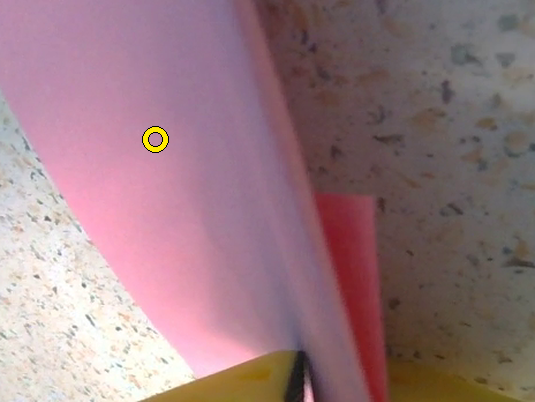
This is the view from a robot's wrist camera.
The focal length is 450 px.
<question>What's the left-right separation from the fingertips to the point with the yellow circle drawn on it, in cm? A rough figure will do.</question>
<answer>3 left</answer>
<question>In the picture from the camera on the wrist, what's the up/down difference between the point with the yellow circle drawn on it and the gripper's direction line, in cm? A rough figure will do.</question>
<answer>5 up</answer>
